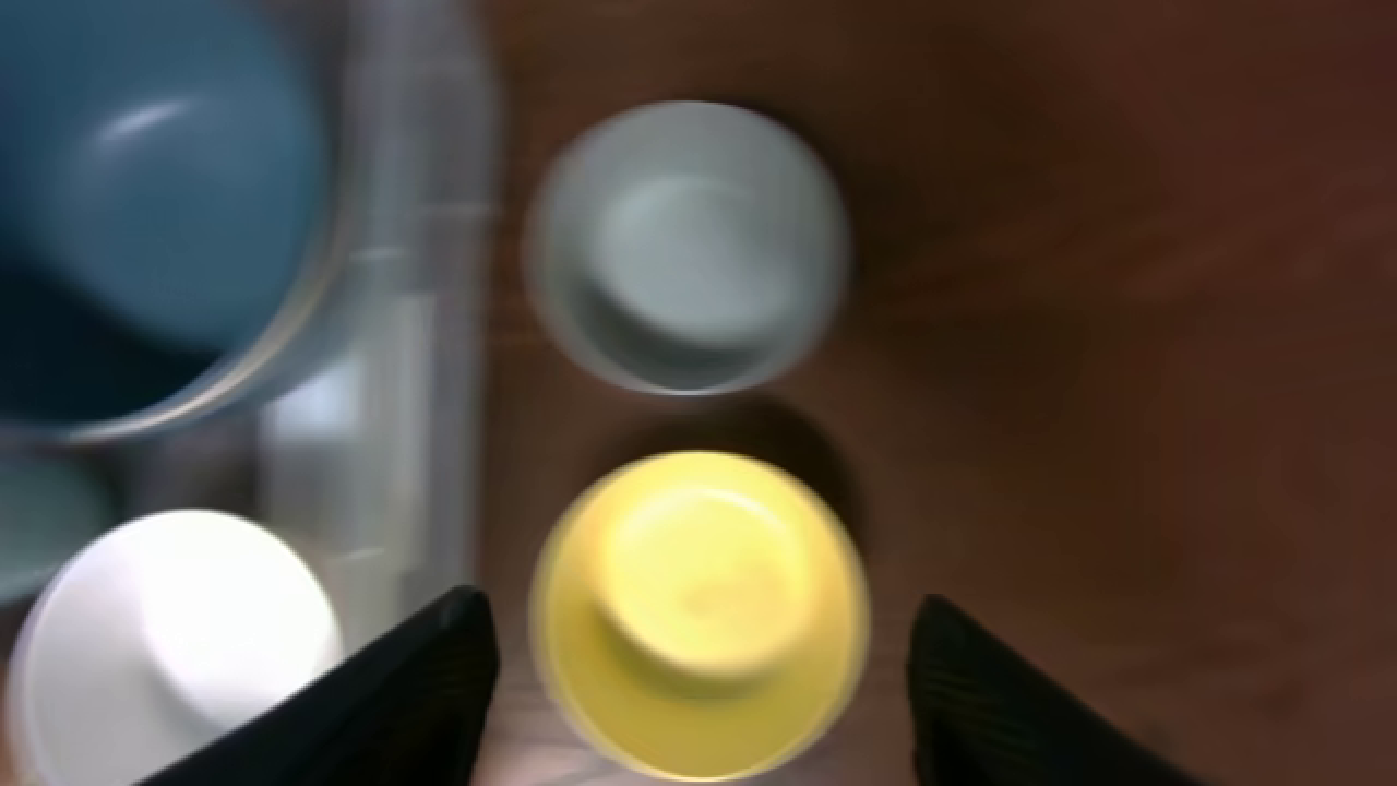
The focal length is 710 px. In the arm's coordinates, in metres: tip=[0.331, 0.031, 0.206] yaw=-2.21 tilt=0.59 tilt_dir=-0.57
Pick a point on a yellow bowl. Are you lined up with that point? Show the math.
Yellow bowl: at (701, 610)
Spot straight below the gripper: (716, 550)
Error right in the picture: about -0.006 m
Error up in the picture: about -0.026 m
Picture right, in the arm's axes = (cos(yaw), sin(yaw)) = (cos(-2.21), sin(-2.21)) = (-0.597, -0.803)
Picture up, in the arm's axes = (-sin(yaw), cos(yaw)) = (0.803, -0.597)
Move = error right * picture right + error up * picture up = -0.006 * (-0.597, -0.803) + (-0.026) * (0.803, -0.597) = (-0.017, 0.020) m
New position = tip + move = (0.331, 0.031) + (-0.017, 0.020) = (0.314, 0.051) m
Length of the move = sqrt((-0.017)^2 + 0.020^2) = 0.026 m
Lined up (within 0.02 m)? 0.026 >= 0.02, so no
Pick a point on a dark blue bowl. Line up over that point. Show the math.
Dark blue bowl: at (162, 132)
Spot straight below the gripper: (716, 550)
Error right in the picture: about -0.236 m
Error up in the picture: about 0.173 m
Picture right, in the arm's axes = (cos(yaw), sin(yaw)) = (cos(-2.21), sin(-2.21)) = (-0.597, -0.803)
Picture up, in the arm's axes = (-sin(yaw), cos(yaw)) = (0.803, -0.597)
Move = error right * picture right + error up * picture up = -0.236 * (-0.597, -0.803) + 0.173 * (0.803, -0.597) = (0.280, 0.086) m
New position = tip + move = (0.331, 0.031) + (0.280, 0.086) = (0.611, 0.117) m
Length of the move = sqrt(0.280^2 + 0.086^2) = 0.293 m
Lined up already (within 0.02 m)? 0.293 >= 0.02, so no
